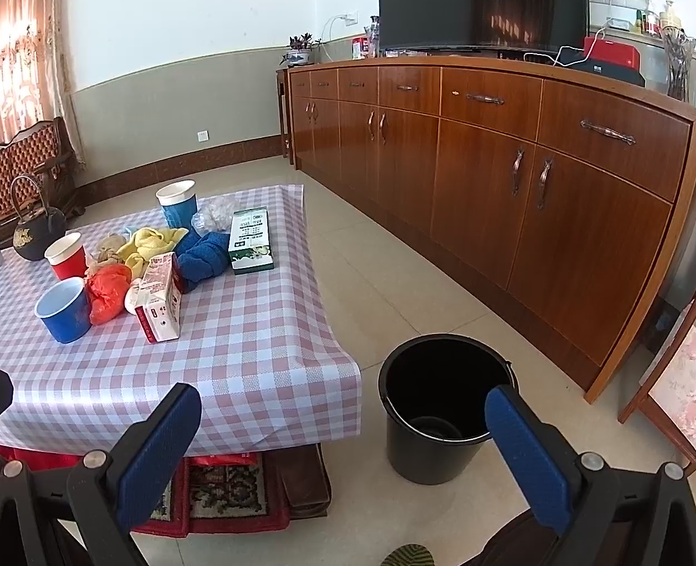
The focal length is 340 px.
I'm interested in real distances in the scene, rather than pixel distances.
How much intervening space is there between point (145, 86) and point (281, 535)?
2.910 meters

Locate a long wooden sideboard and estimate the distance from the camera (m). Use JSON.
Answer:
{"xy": [505, 165], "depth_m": 0.827}

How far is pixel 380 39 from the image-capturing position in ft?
4.928

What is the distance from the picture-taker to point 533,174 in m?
0.754

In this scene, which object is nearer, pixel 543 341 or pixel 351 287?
pixel 543 341

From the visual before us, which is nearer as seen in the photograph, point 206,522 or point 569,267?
point 206,522

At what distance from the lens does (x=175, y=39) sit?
74.89 inches

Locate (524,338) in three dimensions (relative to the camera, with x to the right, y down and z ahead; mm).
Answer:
(546, 171, 946)

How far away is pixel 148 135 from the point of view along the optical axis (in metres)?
2.240

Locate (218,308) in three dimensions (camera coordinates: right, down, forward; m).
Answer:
(-0.149, 0.030, 0.372)

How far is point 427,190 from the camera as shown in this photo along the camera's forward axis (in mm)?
1182

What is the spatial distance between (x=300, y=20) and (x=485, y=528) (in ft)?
10.683

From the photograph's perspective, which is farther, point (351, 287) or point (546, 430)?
point (351, 287)

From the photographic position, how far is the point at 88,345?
12.59 inches

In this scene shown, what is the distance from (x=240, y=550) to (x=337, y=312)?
29.70 inches

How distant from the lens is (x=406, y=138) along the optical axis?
3.902 feet

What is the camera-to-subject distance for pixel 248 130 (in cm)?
261.0

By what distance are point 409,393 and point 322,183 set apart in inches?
66.29
